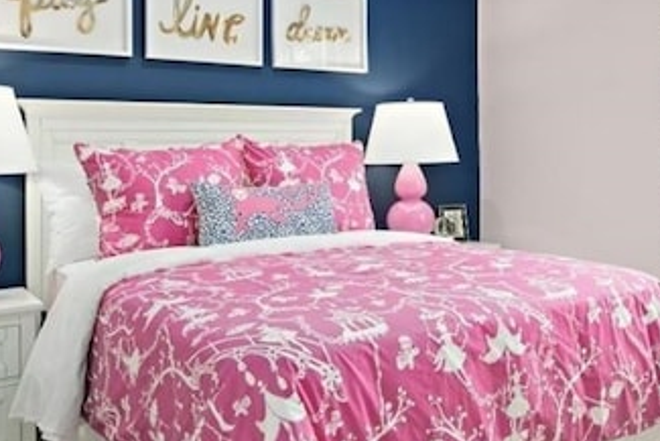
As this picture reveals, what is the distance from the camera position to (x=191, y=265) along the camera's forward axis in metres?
2.58

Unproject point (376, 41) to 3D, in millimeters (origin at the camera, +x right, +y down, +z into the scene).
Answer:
(270, -1004, 4156)

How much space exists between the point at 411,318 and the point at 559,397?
1.52 ft

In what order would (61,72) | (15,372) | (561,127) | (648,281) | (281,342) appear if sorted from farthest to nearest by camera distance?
(561,127), (61,72), (15,372), (648,281), (281,342)

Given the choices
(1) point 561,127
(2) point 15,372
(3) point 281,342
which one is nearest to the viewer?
(3) point 281,342

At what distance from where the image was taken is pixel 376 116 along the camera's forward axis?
12.8 ft

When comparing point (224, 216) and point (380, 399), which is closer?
point (380, 399)

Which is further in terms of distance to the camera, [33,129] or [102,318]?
[33,129]

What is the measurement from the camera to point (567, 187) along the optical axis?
157 inches

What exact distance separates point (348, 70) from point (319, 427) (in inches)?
110

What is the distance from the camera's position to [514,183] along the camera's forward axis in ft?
14.3

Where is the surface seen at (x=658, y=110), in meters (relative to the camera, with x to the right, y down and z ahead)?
(1.59, -0.53, 3.41)

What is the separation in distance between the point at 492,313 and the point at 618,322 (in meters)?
0.44

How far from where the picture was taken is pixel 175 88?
3.58m

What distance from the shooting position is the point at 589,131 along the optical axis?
12.5 ft

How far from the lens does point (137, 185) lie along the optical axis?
295cm

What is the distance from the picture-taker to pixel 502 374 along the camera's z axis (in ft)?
5.87

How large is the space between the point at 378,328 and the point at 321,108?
7.79 ft

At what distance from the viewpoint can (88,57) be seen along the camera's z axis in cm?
338

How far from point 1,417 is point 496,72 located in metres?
3.12

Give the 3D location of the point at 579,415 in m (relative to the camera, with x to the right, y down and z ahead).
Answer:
(0.66, 0.51, 1.91)

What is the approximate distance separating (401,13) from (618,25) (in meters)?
1.24
